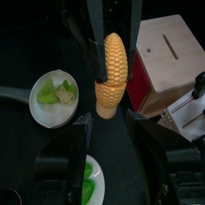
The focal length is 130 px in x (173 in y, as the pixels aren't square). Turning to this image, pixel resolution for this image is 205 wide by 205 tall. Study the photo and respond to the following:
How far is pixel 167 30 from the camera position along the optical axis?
29.5cm

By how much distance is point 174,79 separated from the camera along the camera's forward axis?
24.0cm

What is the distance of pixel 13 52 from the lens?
14.82 inches

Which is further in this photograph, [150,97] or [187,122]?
[150,97]

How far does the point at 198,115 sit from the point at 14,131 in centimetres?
37.1

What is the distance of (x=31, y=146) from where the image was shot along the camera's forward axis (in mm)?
273

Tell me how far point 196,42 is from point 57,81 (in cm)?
34.0

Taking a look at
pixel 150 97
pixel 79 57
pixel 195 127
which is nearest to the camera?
pixel 195 127

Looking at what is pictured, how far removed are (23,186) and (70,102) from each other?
0.159 metres

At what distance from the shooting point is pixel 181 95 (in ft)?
0.877

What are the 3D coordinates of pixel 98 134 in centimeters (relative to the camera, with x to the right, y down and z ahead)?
(-1.0, 5.8, 29.6)

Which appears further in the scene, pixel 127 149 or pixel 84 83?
pixel 84 83

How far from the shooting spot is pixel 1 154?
0.861 ft

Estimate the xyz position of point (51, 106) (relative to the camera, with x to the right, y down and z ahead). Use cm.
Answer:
(-12.7, 0.9, 31.0)

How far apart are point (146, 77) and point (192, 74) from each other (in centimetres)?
9.1

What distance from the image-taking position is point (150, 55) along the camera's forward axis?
259mm

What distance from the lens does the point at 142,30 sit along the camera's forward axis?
287 millimetres
